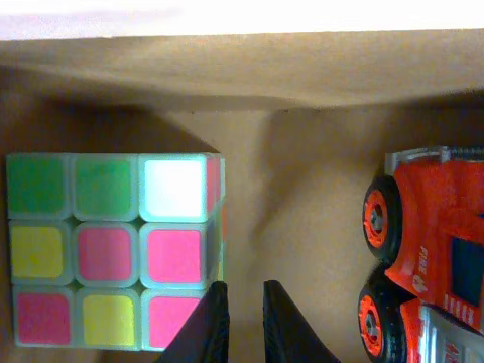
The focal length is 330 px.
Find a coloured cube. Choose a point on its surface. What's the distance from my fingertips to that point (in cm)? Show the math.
Where the fingertips would meet: at (246, 298), depth ~ 9.5 cm
Coloured cube: at (40, 250), depth ~ 10.7 cm
Ahead = object depth - fingertip depth = 10.7 - 9.5 = 1.2 cm
Right of the fingertips ~ -6.8 cm
Down from the fingertips ~ -1.1 cm
Total distance = sqrt(ahead**2 + right**2 + down**2) = sqrt(1.2**2 + (-6.8)**2 + (-1.1)**2) = 7.0 cm
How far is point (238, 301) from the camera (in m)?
0.151
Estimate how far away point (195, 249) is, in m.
0.105
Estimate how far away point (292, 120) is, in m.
0.145
